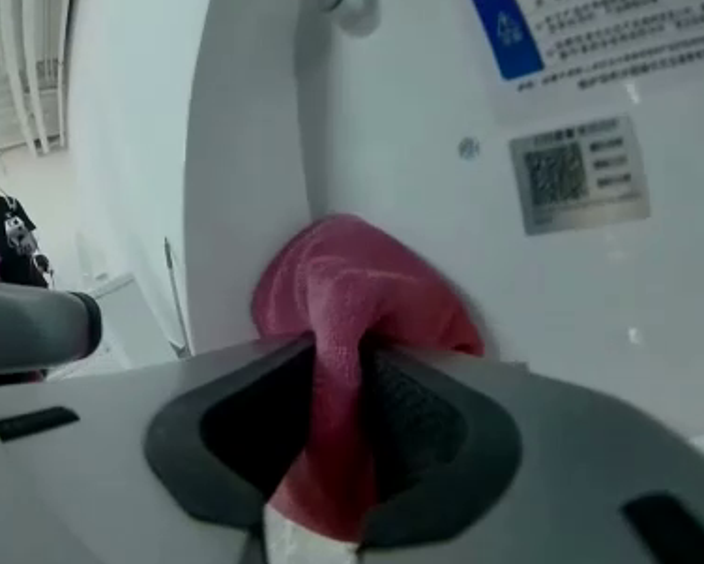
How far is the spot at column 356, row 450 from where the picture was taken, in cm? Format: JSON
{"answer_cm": 10.7}
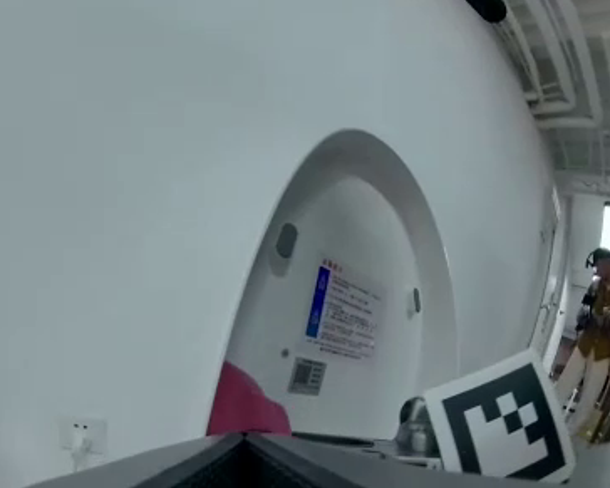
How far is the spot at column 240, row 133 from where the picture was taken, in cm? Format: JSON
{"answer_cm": 41.6}
